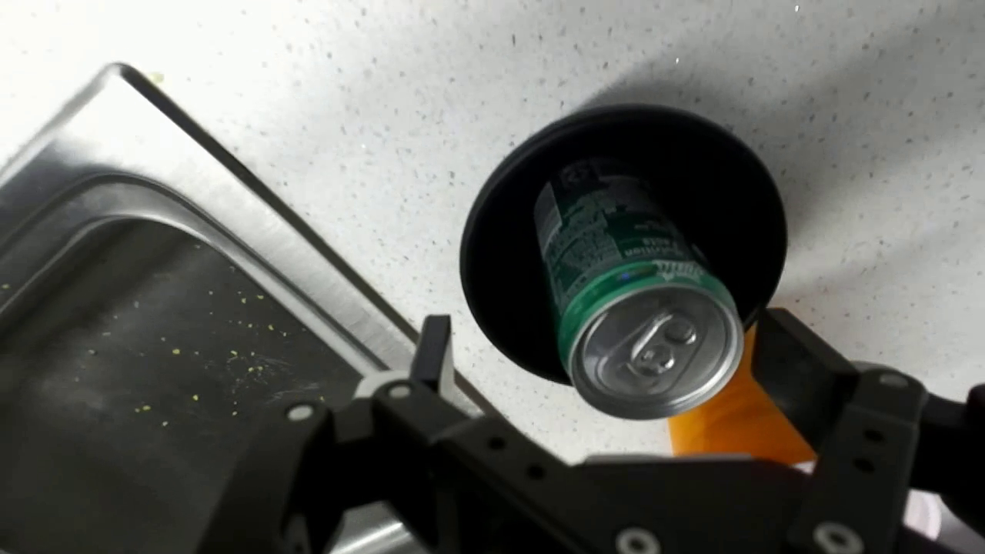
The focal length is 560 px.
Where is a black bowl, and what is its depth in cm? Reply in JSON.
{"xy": [500, 270], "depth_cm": 25.0}
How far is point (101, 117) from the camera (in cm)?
24.6
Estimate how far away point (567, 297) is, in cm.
18.6
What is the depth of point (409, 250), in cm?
28.3
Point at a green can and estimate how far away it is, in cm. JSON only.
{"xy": [616, 238], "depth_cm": 18.7}
